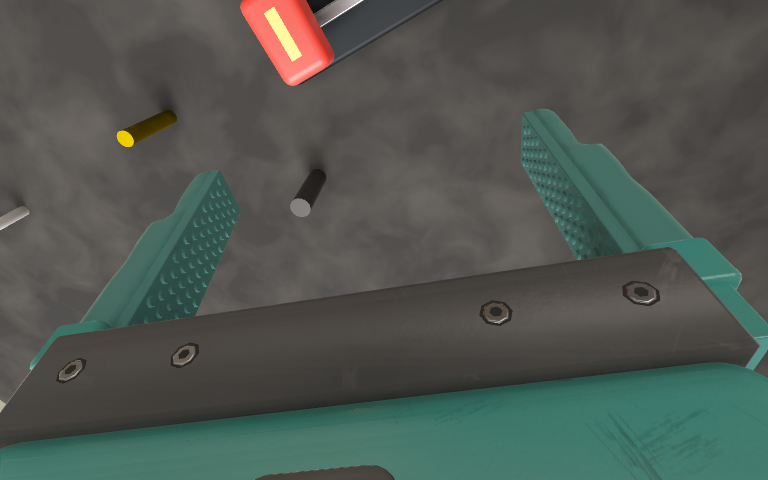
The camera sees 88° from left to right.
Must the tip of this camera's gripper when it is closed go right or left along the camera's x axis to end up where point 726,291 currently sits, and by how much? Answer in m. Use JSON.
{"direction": "right", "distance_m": 0.065}

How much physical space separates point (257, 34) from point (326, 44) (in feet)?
0.113

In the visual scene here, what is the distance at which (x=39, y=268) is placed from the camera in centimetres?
36.6

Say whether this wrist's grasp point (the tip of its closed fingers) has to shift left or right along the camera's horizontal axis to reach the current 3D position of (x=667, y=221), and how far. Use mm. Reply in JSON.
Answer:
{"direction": "right", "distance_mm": 65}

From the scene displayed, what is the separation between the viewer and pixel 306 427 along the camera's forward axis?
0.051m

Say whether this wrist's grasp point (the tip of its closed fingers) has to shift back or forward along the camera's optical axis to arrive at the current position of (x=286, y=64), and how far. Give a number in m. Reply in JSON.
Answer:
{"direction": "forward", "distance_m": 0.054}

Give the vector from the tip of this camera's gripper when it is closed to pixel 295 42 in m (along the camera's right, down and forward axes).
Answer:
(-0.039, -0.070, 0.048)

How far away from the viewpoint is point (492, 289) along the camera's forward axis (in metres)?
0.064

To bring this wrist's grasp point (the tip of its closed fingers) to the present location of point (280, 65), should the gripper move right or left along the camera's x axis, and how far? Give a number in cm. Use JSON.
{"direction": "left", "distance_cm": 4.8}

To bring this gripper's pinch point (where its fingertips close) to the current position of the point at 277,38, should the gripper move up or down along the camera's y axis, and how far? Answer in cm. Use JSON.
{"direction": "up", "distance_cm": 7.2}

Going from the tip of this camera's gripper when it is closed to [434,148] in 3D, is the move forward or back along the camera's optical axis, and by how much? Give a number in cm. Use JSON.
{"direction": "forward", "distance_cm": 12.8}

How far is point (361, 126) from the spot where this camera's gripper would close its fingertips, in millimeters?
134

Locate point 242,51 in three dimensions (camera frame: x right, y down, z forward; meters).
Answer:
(-0.090, -0.120, 0.255)

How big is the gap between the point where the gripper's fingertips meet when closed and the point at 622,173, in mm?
83

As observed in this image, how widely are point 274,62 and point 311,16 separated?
0.030 m

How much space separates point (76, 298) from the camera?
382 mm

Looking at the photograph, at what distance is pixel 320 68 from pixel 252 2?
42 mm

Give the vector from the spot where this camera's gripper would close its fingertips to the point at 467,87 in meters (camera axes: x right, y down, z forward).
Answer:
(0.059, -0.070, 0.105)

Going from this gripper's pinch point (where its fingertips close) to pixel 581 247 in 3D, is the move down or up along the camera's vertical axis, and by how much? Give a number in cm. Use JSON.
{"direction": "down", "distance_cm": 3.0}

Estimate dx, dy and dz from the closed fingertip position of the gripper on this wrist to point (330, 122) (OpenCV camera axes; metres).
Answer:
(-0.032, -0.053, 0.124)
